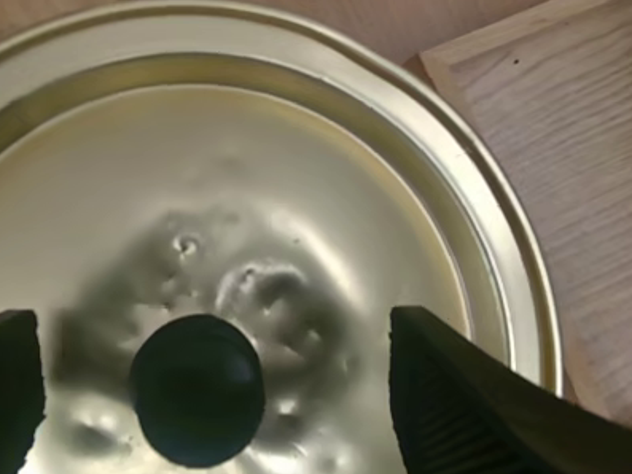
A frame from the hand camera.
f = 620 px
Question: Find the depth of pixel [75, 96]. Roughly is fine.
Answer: 0.14 m.

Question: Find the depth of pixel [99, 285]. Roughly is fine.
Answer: 0.14 m.

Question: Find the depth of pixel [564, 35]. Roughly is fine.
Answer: 0.23 m.

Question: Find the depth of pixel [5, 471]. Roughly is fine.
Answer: 0.10 m.

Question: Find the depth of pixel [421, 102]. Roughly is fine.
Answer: 0.15 m.

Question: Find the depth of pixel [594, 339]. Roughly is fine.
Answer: 0.23 m.

